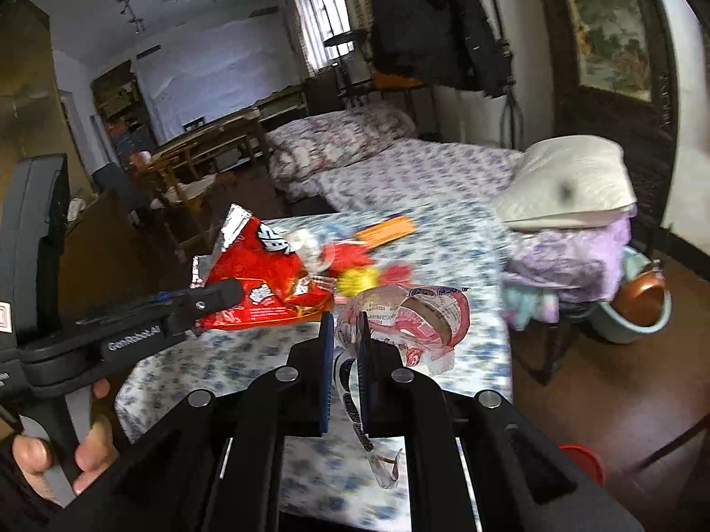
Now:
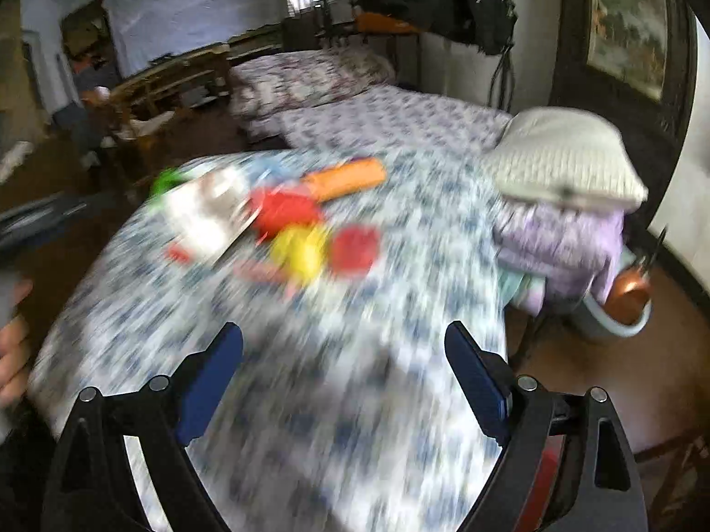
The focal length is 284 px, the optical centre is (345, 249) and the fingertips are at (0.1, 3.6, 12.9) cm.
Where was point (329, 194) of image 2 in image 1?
[376, 243]
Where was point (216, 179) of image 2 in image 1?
[291, 239]
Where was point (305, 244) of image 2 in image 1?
[363, 278]
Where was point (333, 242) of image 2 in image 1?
[380, 276]
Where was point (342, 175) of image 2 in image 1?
[384, 229]
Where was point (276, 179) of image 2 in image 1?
[341, 236]
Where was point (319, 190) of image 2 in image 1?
[368, 241]
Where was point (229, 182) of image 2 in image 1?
[302, 241]
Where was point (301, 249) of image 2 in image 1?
[360, 281]
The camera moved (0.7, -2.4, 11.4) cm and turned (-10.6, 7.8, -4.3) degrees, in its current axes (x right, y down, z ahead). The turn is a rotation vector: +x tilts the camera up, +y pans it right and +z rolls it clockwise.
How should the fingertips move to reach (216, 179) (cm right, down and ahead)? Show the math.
Same point in image 1: (291, 239)
Lens distortion: too large to triangulate
Estimated depth: about 26.4 cm
Right of the camera: about -13.3 cm
Down from the camera: about -7.3 cm
Offset = (right, down, depth) - fingertips = (-13.3, -7.3, 26.4) - (0.1, 3.6, 12.9) = (-13.4, -10.9, 13.5) cm
Between the fingers? no
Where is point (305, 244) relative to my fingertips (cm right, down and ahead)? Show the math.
Same point in image 1: (363, 278)
Lens distortion: small
With the camera's turn undone = (363, 278) rotated by (10.6, -7.8, 4.3) degrees = (324, 225)
Disparity in x = 324 - 305 = 19 px
Pixels from centre = 324 - 345 = -21 px
Depth = (focal length * move right - pixels from centre * move ahead) / disparity = (284 * 0.7 - (-21) * 11.4) / 19 = (198.8 - (-239.4)) / 19 = 438.2 / 19 = 23.1 cm
Right of the camera = (x - centre x) * depth / focal length = (305 - 345) * 23.1 / 284 = -3.3 cm
Down from the camera = (y - centre y) * depth / focal length = (244 - 249) * 23.1 / 284 = -0.4 cm
Offset = (right, down, depth) - fingertips = (-3.3, -0.4, 23.1) - (0.1, 3.6, 12.9) = (-3.4, -4.0, 10.2) cm
Between the fingers? no
